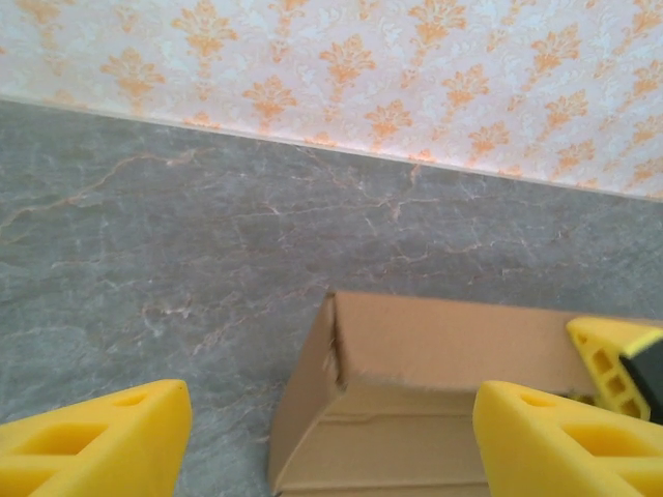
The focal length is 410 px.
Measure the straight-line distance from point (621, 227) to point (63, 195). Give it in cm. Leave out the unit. 67.7
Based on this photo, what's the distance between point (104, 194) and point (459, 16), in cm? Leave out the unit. 37.7
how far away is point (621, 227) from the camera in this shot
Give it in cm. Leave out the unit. 56.4
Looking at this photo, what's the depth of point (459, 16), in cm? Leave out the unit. 39.3
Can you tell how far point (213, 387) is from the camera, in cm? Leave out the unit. 30.6
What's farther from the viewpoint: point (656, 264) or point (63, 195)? point (656, 264)
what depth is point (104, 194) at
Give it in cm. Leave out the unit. 37.0
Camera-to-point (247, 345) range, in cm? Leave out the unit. 33.0
